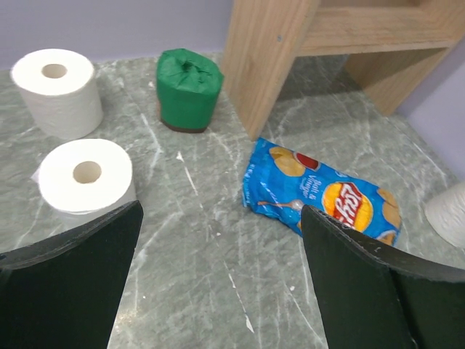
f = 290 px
From the camera, how far is the chip bag at (x=285, y=179)? Answer: It's about 19.5 inches away.
From the camera, how far is the white roll at (x=54, y=79)? Answer: It's about 16.9 inches away.
From the camera, how far is the green-wrapped paper towel roll at (x=189, y=79)? Answer: It's about 18.4 inches away.
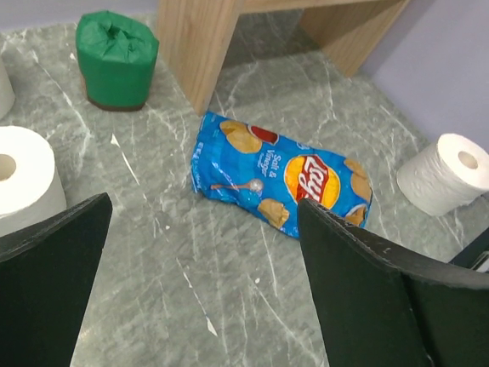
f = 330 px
From the camera, how far is the green-wrapped paper towel roll? Answer: It's about 18.1 inches away.
From the camera, how far is the chip bag at (x=246, y=166)? Answer: It's about 19.6 inches away.
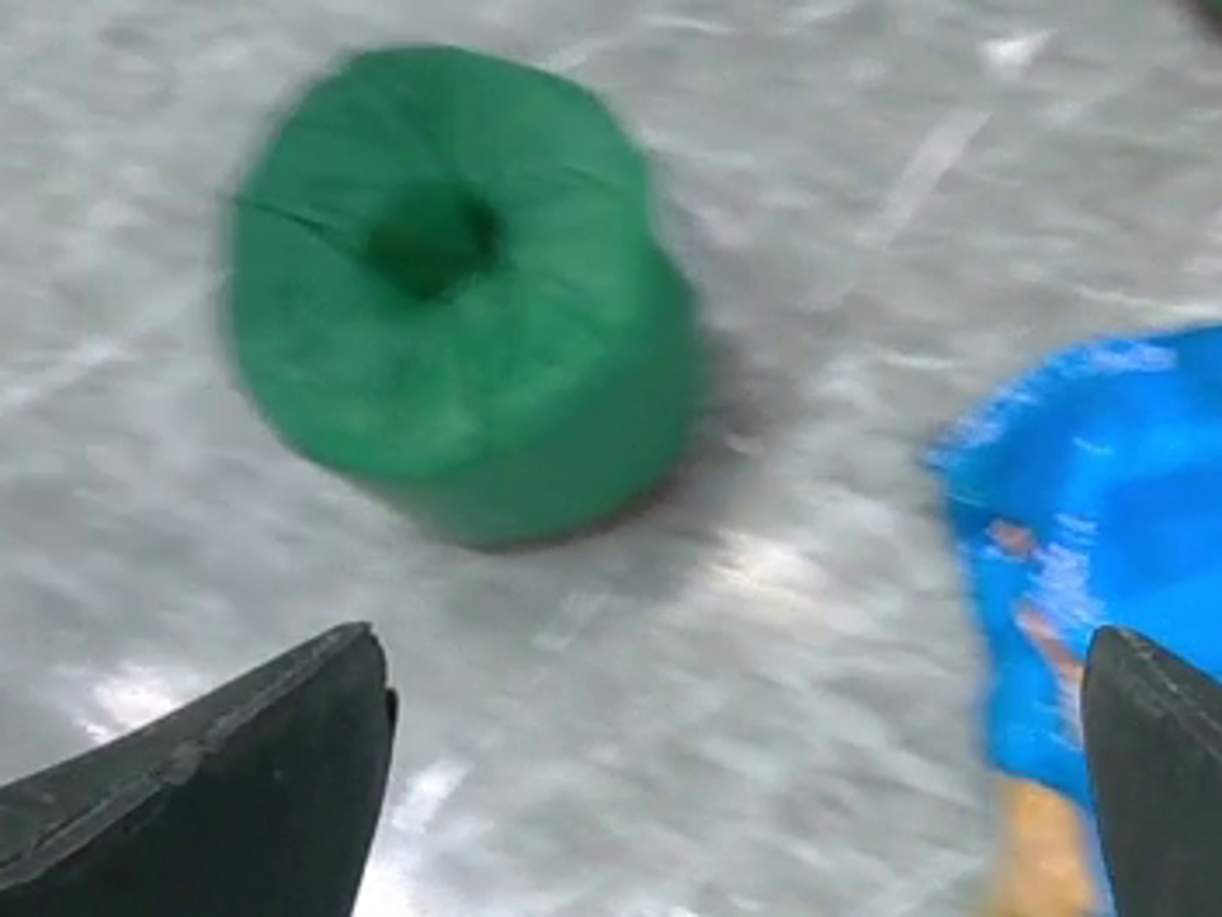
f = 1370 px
From the camera, how far is the green roll at (x=463, y=317)? Answer: It's about 12.6 inches away.
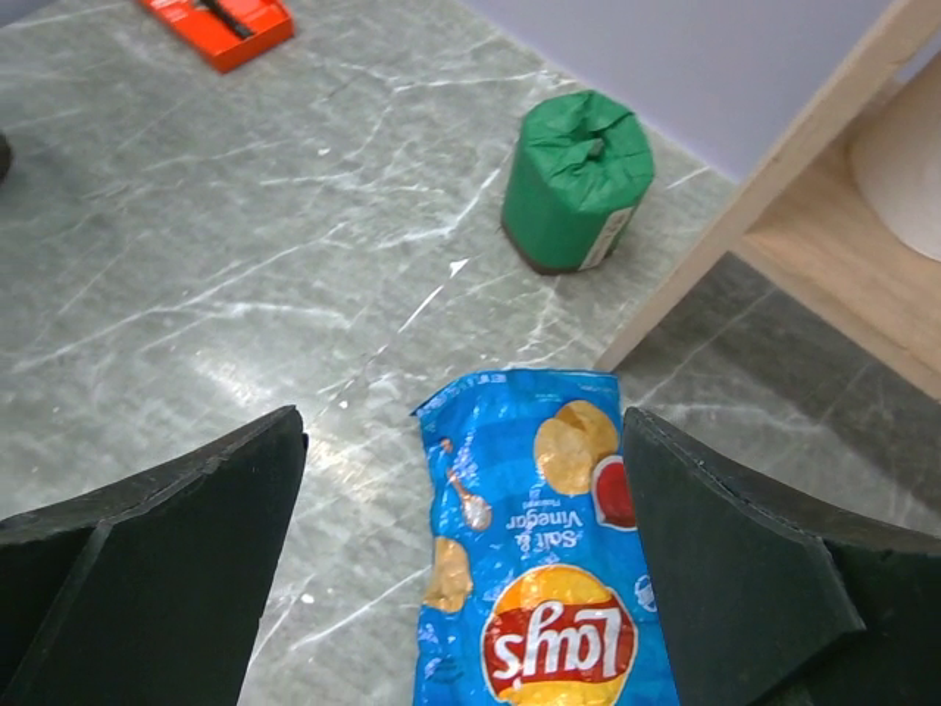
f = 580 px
From the camera, how far is the green-wrapped paper towel roll? Answer: It's about 17.4 inches away.
